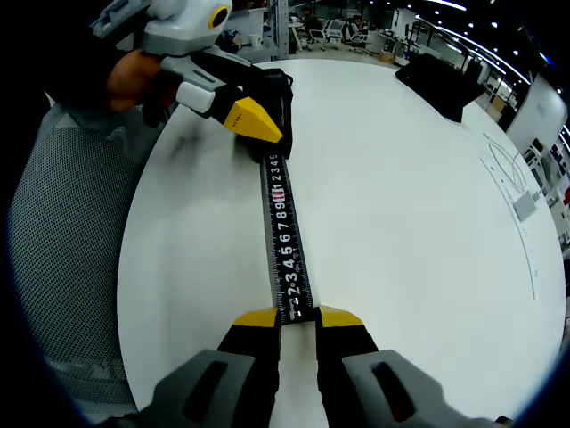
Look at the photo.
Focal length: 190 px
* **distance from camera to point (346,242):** 0.151 m.
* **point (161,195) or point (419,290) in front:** Point (419,290).
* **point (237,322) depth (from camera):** 0.084 m.
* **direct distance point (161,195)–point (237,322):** 0.173 m.
